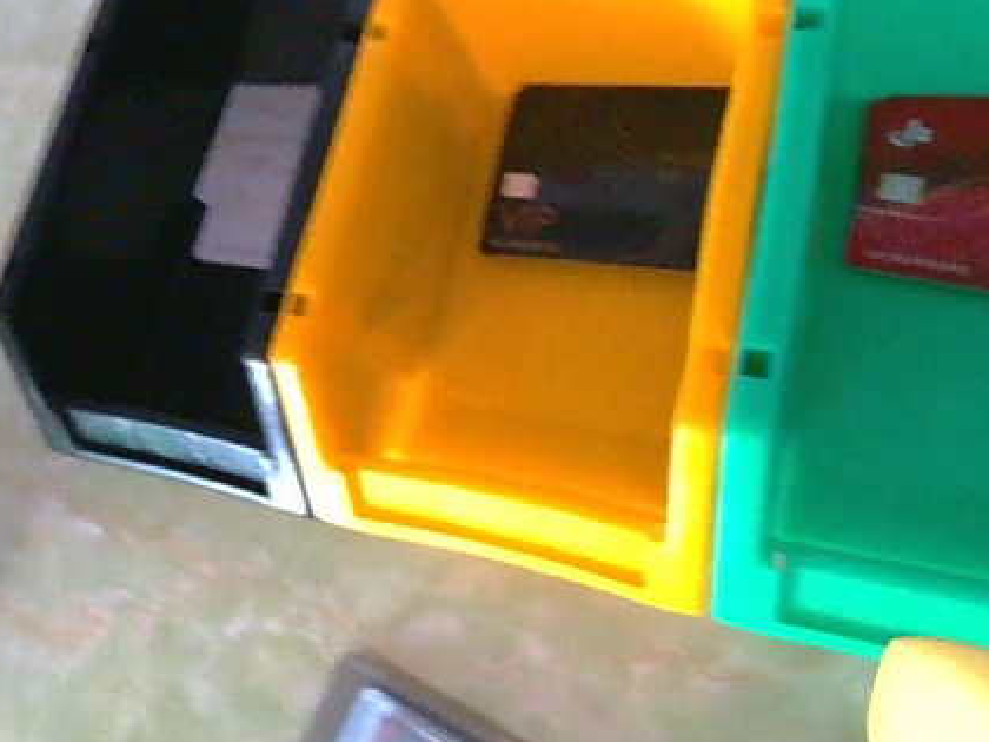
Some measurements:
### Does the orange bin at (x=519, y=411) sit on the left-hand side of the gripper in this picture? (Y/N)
N.

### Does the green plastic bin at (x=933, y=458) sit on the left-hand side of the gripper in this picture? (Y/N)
N.

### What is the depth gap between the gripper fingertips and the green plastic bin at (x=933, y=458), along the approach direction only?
14.4 centimeters.

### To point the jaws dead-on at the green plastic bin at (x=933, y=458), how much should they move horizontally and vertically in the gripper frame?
Right: 14.6 centimeters and down: 6.3 centimeters.

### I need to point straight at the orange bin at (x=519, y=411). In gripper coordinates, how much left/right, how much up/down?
Right: 3.8 centimeters and down: 7.7 centimeters.

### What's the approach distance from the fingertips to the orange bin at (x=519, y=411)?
19.5 centimeters.

